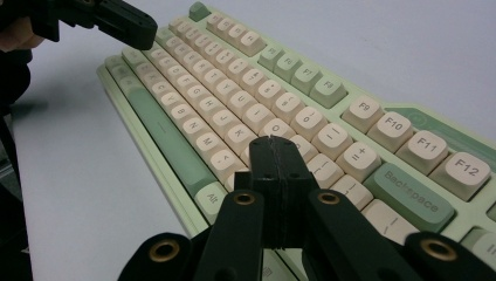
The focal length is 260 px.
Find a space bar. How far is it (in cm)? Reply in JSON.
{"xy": [193, 172], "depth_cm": 15.3}
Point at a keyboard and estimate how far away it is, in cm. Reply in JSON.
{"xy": [219, 89], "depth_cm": 19.2}
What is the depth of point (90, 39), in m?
0.349
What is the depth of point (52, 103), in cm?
26.9
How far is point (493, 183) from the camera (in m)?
0.121
